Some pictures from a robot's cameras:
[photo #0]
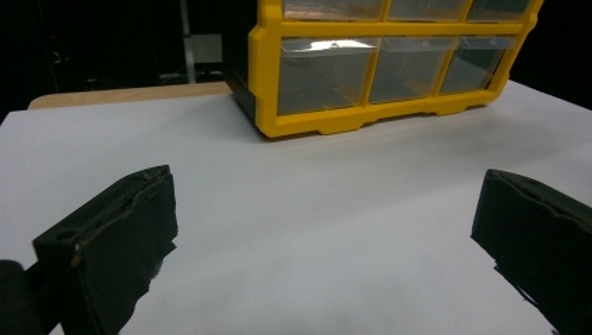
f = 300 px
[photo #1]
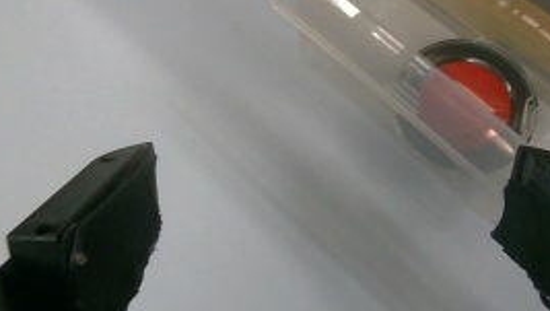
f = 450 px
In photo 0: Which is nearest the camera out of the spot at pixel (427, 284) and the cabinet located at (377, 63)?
the spot at pixel (427, 284)
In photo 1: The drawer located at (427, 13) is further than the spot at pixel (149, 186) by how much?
6.0 inches
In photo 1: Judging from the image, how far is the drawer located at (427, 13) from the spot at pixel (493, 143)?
5.2 inches
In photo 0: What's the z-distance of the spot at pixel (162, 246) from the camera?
3.2 inches
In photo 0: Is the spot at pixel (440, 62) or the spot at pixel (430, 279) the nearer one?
the spot at pixel (430, 279)
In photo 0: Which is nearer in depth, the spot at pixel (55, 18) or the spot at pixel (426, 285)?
the spot at pixel (426, 285)
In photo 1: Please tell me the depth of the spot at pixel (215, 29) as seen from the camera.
9.7 inches
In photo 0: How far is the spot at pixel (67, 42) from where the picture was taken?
53.0 inches
